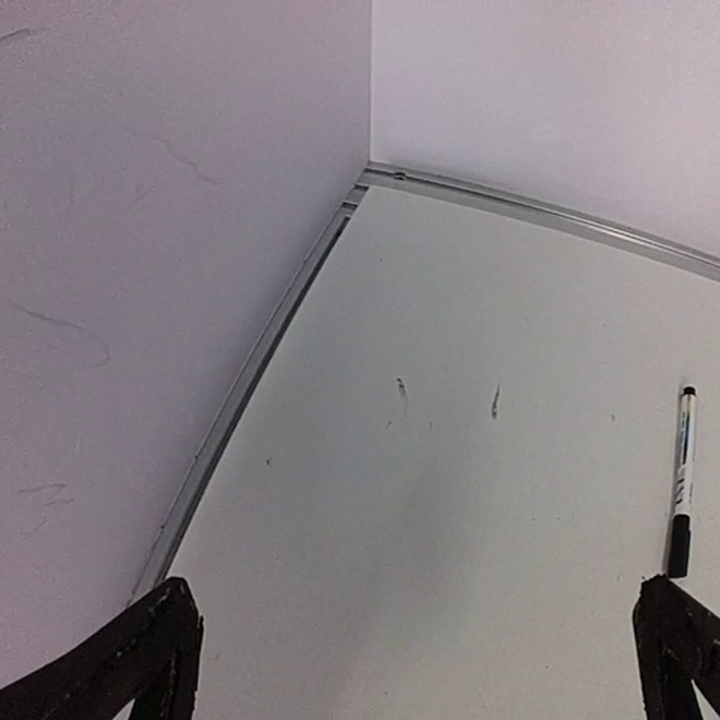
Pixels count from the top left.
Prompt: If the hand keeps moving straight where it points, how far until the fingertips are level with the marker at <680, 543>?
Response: 13.6cm.

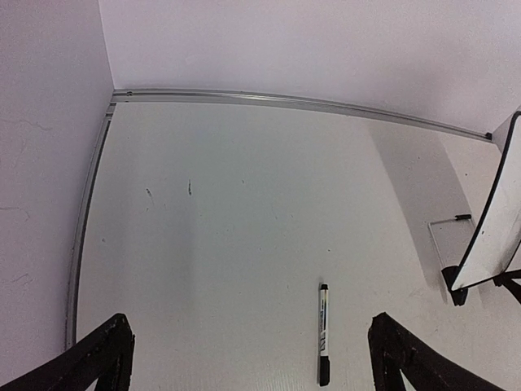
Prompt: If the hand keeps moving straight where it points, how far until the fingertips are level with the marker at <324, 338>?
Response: 15.0cm.

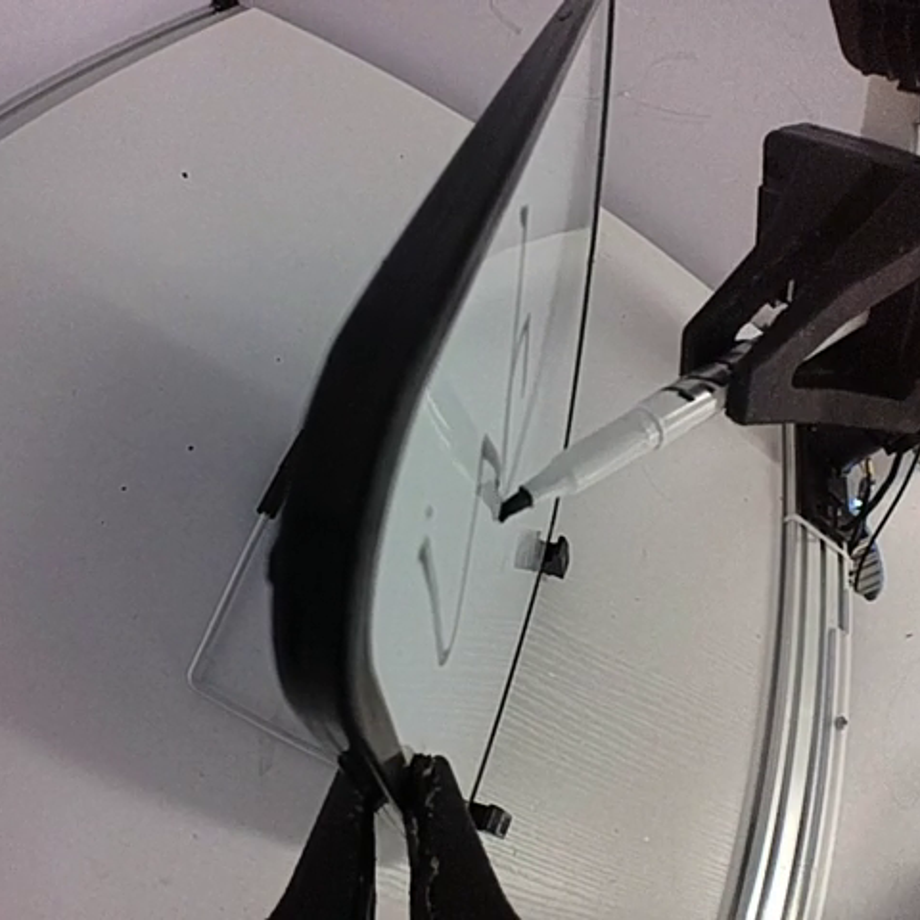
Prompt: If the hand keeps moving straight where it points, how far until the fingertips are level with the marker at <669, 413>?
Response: 4.4cm.

